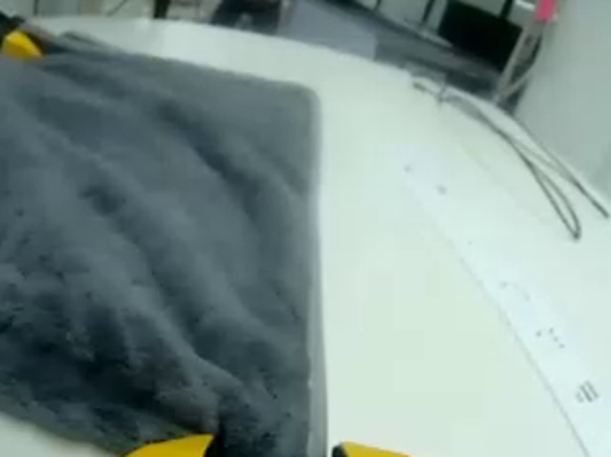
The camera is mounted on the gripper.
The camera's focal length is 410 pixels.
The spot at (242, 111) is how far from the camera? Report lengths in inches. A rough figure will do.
11
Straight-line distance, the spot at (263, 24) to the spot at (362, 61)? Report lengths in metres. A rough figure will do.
2.47
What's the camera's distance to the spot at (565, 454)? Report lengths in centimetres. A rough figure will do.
15
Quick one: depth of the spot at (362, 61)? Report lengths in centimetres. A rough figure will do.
77
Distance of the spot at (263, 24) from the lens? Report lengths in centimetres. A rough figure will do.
287
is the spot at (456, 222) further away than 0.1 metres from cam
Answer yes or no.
yes
